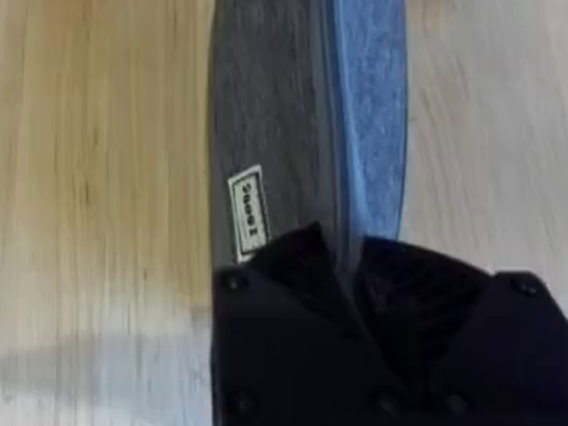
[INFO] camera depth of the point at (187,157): 29.0 centimeters
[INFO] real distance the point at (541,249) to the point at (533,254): 0.5 centimeters
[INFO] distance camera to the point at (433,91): 31.2 centimeters
